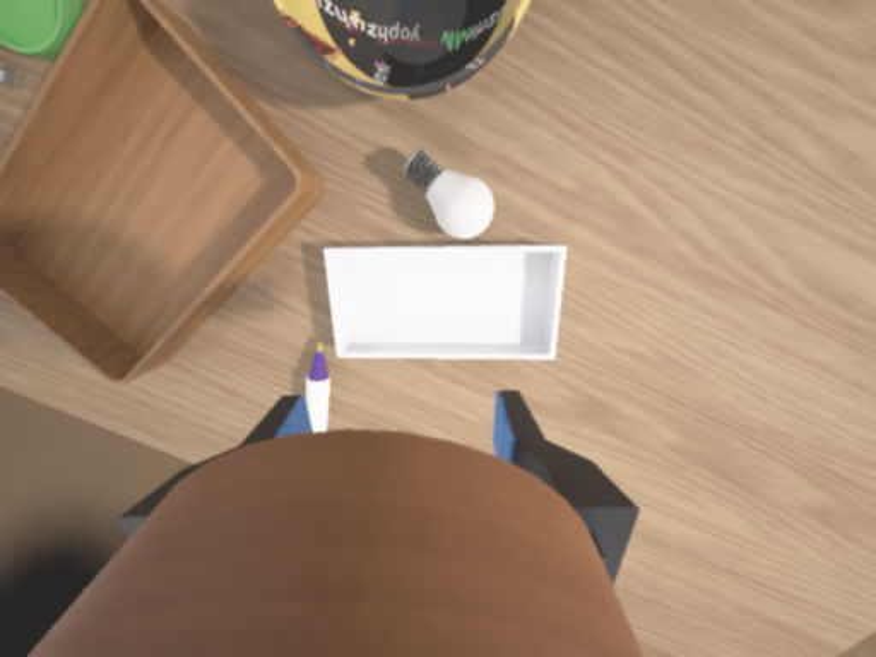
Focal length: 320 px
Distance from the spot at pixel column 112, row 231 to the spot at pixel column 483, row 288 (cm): 24
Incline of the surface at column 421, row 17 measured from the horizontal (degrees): 0
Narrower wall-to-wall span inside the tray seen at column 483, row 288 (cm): 6
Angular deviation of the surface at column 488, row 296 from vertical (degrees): 90
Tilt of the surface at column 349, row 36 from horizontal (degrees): 52
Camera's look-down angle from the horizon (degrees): 71
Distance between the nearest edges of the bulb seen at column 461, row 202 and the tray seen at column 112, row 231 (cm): 5
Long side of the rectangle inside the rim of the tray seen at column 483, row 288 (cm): 13
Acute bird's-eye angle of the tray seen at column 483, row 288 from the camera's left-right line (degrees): 1
